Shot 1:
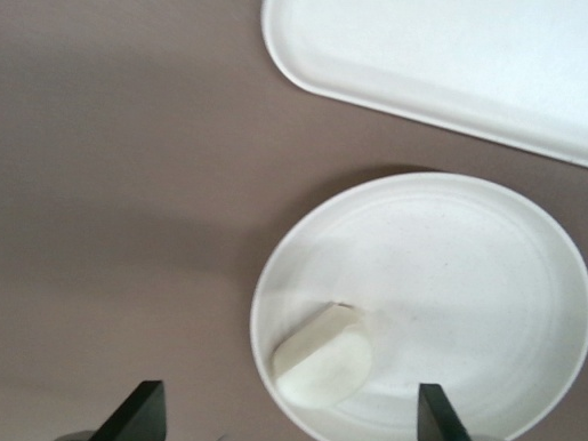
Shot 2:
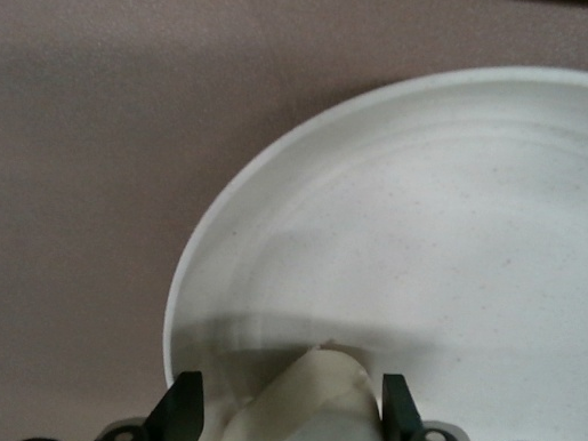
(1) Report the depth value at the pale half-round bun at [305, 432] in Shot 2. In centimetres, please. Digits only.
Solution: 12.9
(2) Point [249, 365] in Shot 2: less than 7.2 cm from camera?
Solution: no
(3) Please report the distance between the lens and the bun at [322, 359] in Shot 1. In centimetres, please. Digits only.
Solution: 25.1
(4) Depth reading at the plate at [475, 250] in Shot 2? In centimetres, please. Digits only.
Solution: 13.9
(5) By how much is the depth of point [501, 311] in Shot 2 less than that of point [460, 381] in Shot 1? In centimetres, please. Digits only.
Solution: 14.1
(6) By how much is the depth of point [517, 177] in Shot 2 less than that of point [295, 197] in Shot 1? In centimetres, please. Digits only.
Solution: 13.1
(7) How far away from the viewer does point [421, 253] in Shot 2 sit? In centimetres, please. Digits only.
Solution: 14.3
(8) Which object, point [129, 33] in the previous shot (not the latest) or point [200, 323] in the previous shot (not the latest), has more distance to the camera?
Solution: point [200, 323] in the previous shot (not the latest)
